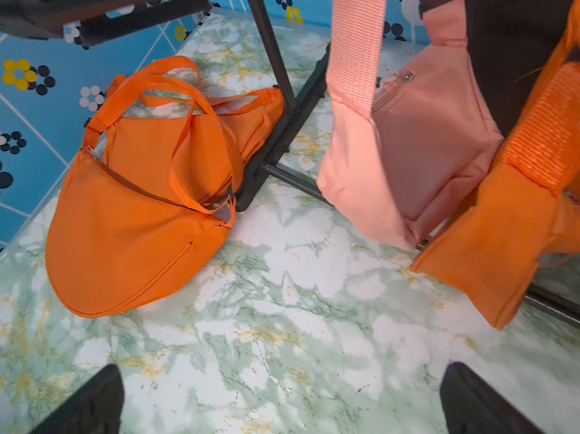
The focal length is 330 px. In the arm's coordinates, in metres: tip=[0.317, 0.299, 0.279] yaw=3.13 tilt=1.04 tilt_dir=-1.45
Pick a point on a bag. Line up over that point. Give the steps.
Bag: at (546, 169)
Spot straight below the gripper: (336, 407)
Gap right in the picture ~ 0.133 m
Gap up in the picture ~ 0.099 m
Picture right, in the arm's axes = (cos(yaw), sin(yaw)) = (cos(3.13), sin(3.13)) = (-1.000, 0.012)
Picture up, in the arm's axes = (-sin(yaw), cos(yaw)) = (-0.012, -1.000)
Move = gap right * picture right + gap up * picture up = 0.133 * (-1.000, 0.012) + 0.099 * (-0.012, -1.000) = (-0.134, -0.097) m
New position = tip + move = (0.317, 0.299) + (-0.134, -0.097) = (0.183, 0.202) m
Length of the move = sqrt((-0.134)**2 + (-0.097)**2) = 0.165 m
Lined up to begin with (within 0.02 m)? 0.165 >= 0.02, so no
